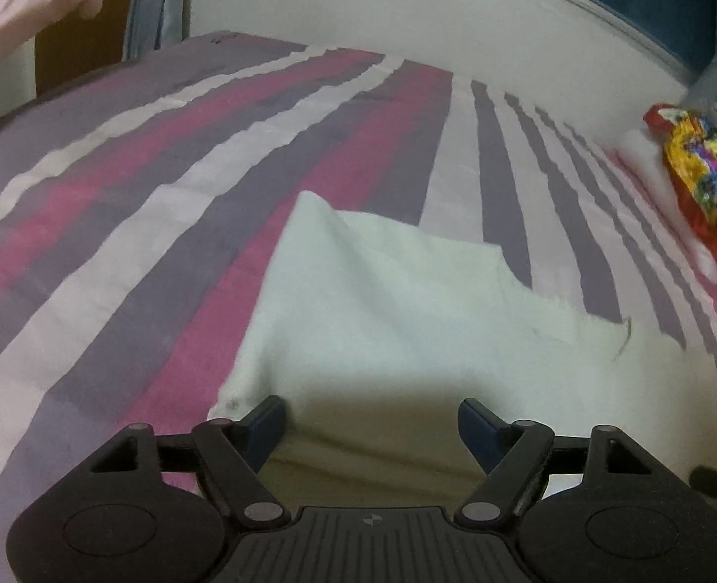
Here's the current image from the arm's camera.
The striped bedsheet located at (124,210) — depth?
=> Looks like 0.244 meters.
The small white garment located at (398,299) — depth?
=> Looks like 0.220 meters.
The spot at pixel (407,483) — depth?
=> Looks like 0.142 meters.
The spot at pixel (294,230) — depth?
=> Looks like 0.218 meters.
The spot at pixel (532,327) — depth?
=> Looks like 0.235 meters.
The spot at pixel (228,493) — depth?
=> Looks like 0.064 meters.
Camera-to-spot at pixel (576,154) range?
=> 0.680 meters.
